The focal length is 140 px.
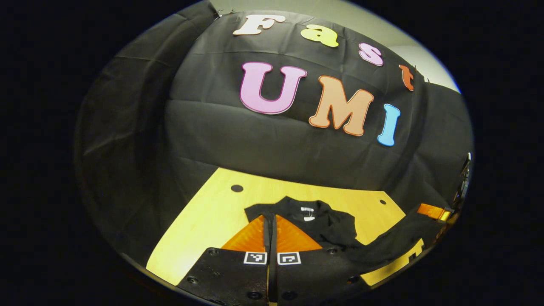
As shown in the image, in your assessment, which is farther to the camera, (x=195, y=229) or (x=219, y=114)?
(x=219, y=114)

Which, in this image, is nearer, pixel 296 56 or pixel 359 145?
pixel 296 56

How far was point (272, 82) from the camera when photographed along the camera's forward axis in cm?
57.4

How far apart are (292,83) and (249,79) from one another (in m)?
0.210

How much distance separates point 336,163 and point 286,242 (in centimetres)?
70.4

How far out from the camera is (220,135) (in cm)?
64.3

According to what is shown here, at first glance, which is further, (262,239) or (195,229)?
(195,229)

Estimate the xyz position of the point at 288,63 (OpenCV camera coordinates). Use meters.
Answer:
(0.085, -0.523, 0.531)

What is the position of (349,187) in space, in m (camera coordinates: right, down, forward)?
(0.499, 0.239, 0.737)

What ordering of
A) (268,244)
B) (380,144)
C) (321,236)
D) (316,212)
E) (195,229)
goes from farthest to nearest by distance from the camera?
(380,144) > (316,212) > (321,236) > (195,229) > (268,244)

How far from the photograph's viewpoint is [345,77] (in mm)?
527

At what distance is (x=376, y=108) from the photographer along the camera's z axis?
0.552 m

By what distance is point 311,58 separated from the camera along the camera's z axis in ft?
1.682

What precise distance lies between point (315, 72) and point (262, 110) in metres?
0.358

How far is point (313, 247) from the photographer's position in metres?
0.071

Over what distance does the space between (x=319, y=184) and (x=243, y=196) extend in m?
0.473

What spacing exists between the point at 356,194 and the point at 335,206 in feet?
0.854

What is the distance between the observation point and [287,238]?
3.46 inches

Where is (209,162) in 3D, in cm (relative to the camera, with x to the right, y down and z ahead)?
(-34.8, 4.9, 69.1)

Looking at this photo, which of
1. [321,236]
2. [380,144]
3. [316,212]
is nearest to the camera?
[321,236]

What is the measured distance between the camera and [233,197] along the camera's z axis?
0.465 meters

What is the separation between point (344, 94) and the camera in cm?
55.6

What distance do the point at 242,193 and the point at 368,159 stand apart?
728 millimetres
